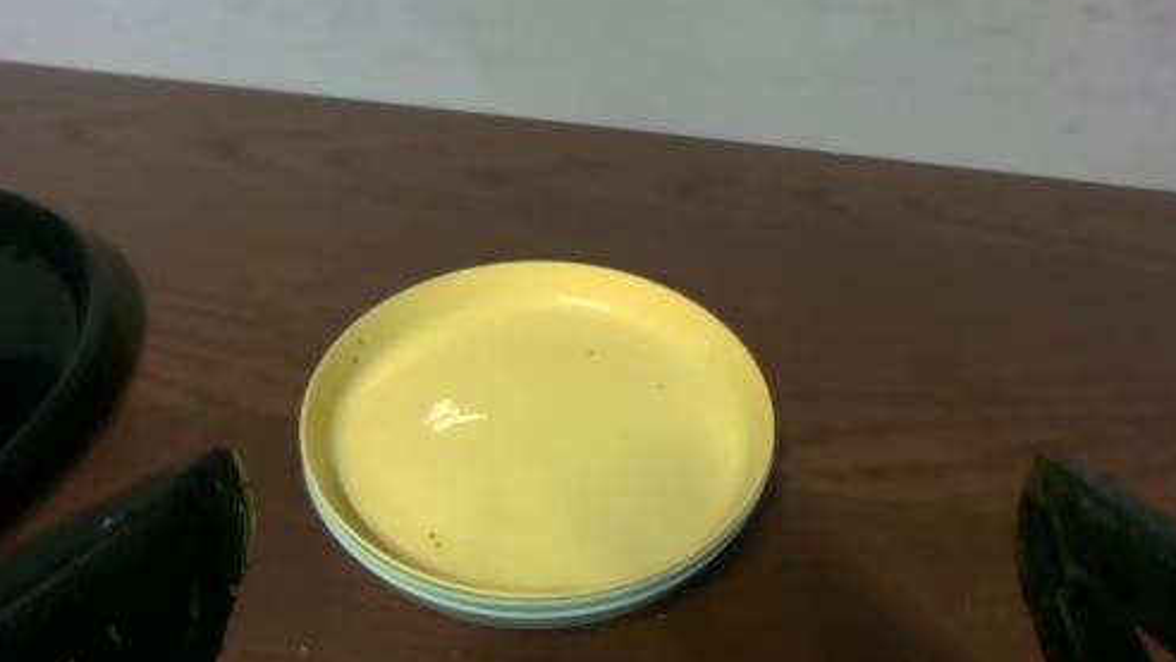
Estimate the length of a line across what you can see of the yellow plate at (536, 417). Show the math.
Actual span ≈ 18.3 cm
Opposite edges: (302, 431), (773, 431)
Span in pixels = 773 − 302 = 471 px
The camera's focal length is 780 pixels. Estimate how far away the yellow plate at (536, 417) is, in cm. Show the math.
Depth = focal length × actual span / span in pixels = 780 × 18.3 / 471 = 30.3 cm
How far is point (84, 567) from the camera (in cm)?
6.8
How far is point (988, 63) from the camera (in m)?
0.56
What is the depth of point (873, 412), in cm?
36.1
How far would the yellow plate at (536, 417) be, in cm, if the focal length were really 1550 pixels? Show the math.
Depth = focal length × actual span / span in pixels = 1550 × 18.3 / 471 = 60.2 cm
